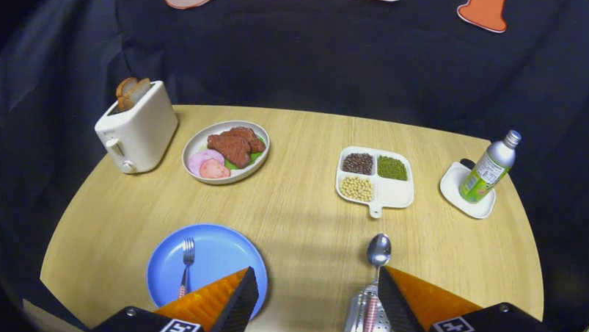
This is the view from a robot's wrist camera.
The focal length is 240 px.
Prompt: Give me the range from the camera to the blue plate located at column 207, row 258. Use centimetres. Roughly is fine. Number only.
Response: 33

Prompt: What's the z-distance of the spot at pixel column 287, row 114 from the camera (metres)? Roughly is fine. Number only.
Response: 0.64

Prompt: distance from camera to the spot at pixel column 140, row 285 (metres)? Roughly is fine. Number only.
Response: 0.29

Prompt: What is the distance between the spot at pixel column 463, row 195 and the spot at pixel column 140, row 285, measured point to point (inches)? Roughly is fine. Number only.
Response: 25

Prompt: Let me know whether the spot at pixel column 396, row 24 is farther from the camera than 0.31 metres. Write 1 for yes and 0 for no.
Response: 1

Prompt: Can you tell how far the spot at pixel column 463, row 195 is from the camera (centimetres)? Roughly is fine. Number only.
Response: 39

